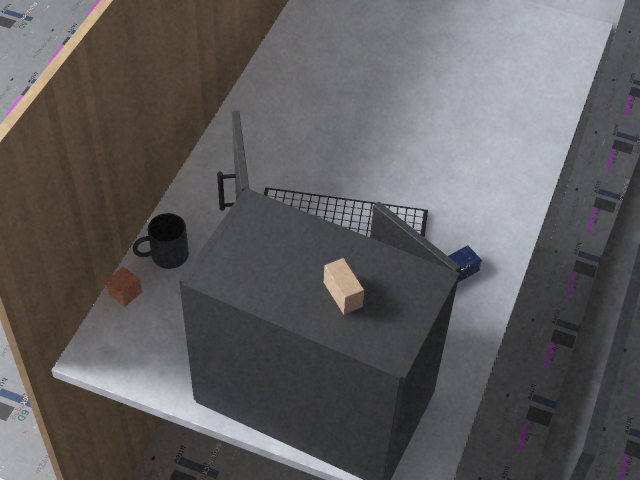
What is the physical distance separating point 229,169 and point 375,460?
817 millimetres

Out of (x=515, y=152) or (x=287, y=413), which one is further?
(x=515, y=152)

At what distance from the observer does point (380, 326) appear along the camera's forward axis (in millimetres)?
1768

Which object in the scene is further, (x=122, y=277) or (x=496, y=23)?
(x=496, y=23)

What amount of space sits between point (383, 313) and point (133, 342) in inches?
24.69

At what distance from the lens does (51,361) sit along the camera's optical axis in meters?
2.274

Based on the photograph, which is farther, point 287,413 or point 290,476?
point 290,476

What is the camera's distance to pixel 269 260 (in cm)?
184.3

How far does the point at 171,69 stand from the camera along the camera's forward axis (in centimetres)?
239.4

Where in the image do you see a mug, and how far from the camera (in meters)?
(165, 241), 2.343 meters

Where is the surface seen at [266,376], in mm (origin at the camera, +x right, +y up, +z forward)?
(-92, -234, 1906)

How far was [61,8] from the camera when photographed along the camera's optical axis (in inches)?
164.99

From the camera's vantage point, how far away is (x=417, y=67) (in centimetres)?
269.8

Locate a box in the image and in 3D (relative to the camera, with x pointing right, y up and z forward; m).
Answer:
(343, 286), at (0.037, -0.073, 1.756)

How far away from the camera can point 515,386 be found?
3228 mm

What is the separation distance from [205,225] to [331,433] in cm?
62.6

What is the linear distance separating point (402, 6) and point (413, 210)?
68.9 cm

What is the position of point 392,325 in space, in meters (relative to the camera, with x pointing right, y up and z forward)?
(0.115, -0.136, 1.770)

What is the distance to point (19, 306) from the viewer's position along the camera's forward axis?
2.058m
